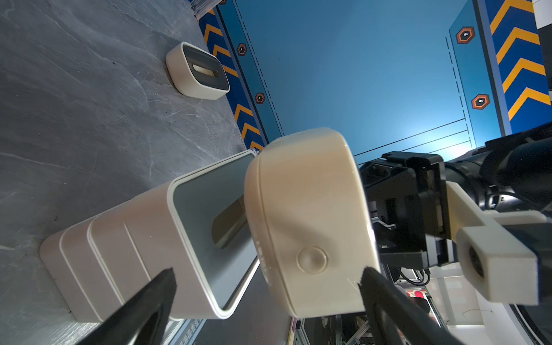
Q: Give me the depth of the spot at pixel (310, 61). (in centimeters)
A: It's about 71.6 centimeters away.
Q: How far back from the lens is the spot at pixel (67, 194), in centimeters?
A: It's 27.7 centimeters away.
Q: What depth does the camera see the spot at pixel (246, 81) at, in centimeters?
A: The camera is 81.8 centimeters from the spot at pixel (246, 81).
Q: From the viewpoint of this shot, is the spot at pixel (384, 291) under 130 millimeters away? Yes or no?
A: Yes.
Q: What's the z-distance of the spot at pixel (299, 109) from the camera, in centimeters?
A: Its depth is about 77.2 centimeters.
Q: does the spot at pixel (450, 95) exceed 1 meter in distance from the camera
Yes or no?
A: No.
